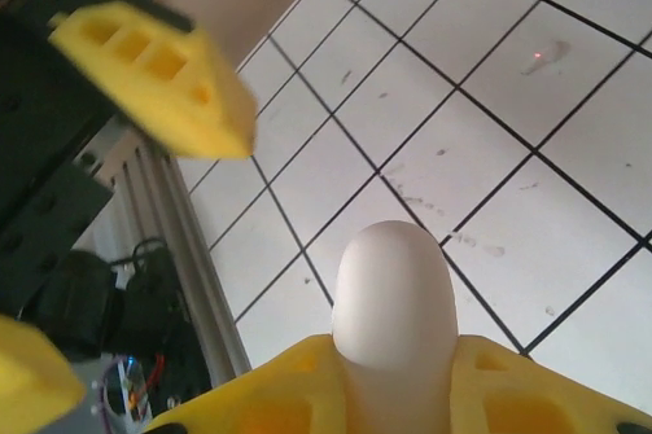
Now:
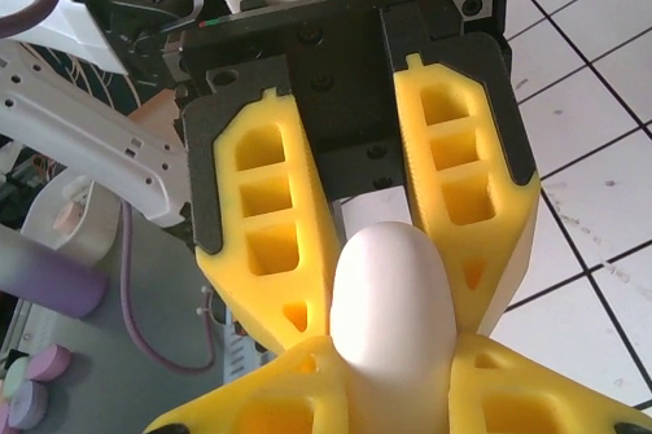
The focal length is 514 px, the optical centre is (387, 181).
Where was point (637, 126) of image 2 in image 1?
[452, 88]
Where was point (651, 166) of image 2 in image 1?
[472, 124]
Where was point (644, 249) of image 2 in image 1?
[482, 208]
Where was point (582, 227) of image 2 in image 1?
[426, 203]
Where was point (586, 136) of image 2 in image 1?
[411, 112]
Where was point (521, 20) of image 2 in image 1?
[333, 15]
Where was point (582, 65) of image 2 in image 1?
[395, 42]
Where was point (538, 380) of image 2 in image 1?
on the gripper
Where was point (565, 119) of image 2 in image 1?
[391, 101]
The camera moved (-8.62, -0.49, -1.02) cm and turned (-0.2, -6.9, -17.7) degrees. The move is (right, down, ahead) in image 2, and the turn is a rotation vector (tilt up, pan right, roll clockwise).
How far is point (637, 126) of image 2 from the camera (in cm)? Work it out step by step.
Same point in image 1: (452, 88)
Lens distortion: small
With the camera's turn undone = (452, 88) rotated by (0.2, 6.9, 17.7) degrees = (542, 118)
Parallax in x = 542 - 637 = -95 px
Pixels from centre = 542 - 387 = 155 px
Depth = (focal length * move right - pixels from centre * move ahead) / parallax = (514 * (-8.62) - 155 * (-1.02)) / (-95) = (-4430.68 - (-158.1)) / (-95) = -4272.58 / (-95) = 45.0 cm
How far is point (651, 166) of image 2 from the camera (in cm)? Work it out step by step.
Same point in image 1: (472, 124)
Lens distortion: small
With the camera's turn undone = (472, 124) rotated by (0.2, 6.9, 17.7) degrees = (550, 160)
Parallax in x = 550 - 651 = -101 px
Pixels from centre = 550 - 387 = 163 px
Depth = (focal length * move right - pixels from centre * move ahead) / parallax = (514 * (-8.62) - 163 * (-1.02)) / (-101) = (-4430.68 - (-166.26)) / (-101) = -4264.42 / (-101) = 42.2 cm
